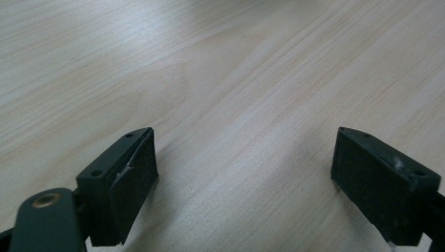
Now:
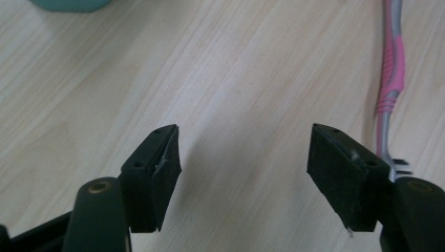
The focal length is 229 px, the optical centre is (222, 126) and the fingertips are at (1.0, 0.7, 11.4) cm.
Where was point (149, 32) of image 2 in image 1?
[278, 15]
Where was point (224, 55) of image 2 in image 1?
[350, 45]
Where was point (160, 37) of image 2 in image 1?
[288, 20]
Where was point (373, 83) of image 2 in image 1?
out of view
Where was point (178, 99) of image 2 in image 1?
[300, 70]
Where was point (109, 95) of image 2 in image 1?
[232, 51]
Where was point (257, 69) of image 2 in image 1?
[386, 63]
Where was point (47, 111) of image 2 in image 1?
[171, 51]
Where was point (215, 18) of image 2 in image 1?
[343, 17]
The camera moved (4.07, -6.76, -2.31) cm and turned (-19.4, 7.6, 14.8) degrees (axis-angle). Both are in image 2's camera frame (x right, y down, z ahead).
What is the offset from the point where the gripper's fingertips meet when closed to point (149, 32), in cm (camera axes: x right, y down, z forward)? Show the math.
Same point in image 1: (278, 15)
Lens distortion: small
Corrected for the turn = (278, 15) rotated by (19.4, -7.6, -14.8) degrees = (208, -112)
Disparity in y = -112 - 32 = -144 px
Pixels from centre = -112 - 126 = -238 px
Depth = (focal length * move down - pixels from centre * move ahead) / disparity = (229 * (-6.76) - (-238) * (-2.31)) / (-144) = (-1548.04 - 549.78) / (-144) = -2097.82 / (-144) = 14.6 cm
Right of the camera = (x - centre x) * depth / focal length = (149 - 222) * 14.6 / 229 = -4.7 cm
Down from the camera = (y - centre y) * depth / focal length = (32 - 126) * 14.6 / 229 = -6.0 cm
Offset = (right, down, depth) - fingertips = (-4.7, -6.0, 14.6) - (1.0, 0.7, 11.4) = (-5.7, -6.7, 3.2) cm
Between the fingers? no
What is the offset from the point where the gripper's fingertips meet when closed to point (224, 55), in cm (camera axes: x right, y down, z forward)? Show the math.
Same point in image 1: (350, 45)
Lens distortion: small
Corrected for the turn = (350, 45) rotated by (19.4, -7.6, -14.8) degrees = (298, -83)
Disparity in y = -83 - 55 = -138 px
Pixels from centre = -83 - 126 = -209 px
Depth = (focal length * move down - pixels from centre * move ahead) / disparity = (229 * (-6.76) - (-209) * (-2.31)) / (-138) = (-1548.04 - 482.79) / (-138) = -2030.83 / (-138) = 14.7 cm
Right of the camera = (x - centre x) * depth / focal length = (224 - 222) * 14.7 / 229 = 0.1 cm
Down from the camera = (y - centre y) * depth / focal length = (55 - 126) * 14.7 / 229 = -4.6 cm
Offset = (right, down, depth) - fingertips = (0.1, -4.6, 14.7) - (1.0, 0.7, 11.4) = (-0.9, -5.3, 3.3) cm
Between the fingers? no
